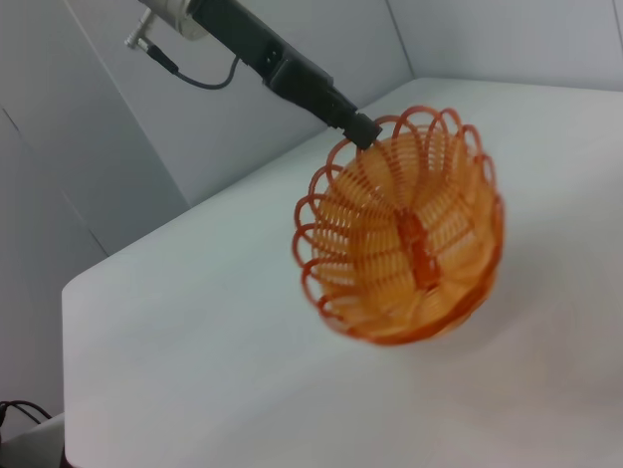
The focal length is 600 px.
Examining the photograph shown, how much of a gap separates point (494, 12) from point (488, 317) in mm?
432

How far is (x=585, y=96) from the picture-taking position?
60.9 centimetres

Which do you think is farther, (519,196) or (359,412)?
(519,196)

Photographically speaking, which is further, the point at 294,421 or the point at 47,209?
the point at 47,209

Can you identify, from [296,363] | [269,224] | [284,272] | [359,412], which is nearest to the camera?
[359,412]

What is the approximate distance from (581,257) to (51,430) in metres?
0.917

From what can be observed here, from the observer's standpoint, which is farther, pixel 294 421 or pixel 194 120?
pixel 194 120

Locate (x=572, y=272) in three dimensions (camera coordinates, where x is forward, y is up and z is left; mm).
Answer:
(407, -26, -176)

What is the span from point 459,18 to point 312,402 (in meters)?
0.548

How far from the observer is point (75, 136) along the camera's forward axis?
122.3cm

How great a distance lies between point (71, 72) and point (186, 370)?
863mm

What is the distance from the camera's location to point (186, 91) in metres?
0.825

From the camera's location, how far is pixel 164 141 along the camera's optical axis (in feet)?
2.740

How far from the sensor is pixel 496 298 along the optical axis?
420 millimetres

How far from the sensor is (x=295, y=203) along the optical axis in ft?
2.378

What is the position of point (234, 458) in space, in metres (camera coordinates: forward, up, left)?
(0.407, -0.151, 0.052)

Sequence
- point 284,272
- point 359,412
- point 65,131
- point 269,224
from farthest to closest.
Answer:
point 65,131, point 269,224, point 284,272, point 359,412

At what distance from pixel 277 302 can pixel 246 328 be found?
3.7 cm

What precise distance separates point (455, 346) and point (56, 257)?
3.632ft

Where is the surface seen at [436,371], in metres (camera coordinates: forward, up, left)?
(0.388, -0.089, -0.081)

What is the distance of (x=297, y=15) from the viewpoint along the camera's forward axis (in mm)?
852

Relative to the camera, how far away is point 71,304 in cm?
78.3

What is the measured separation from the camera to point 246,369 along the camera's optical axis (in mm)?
484
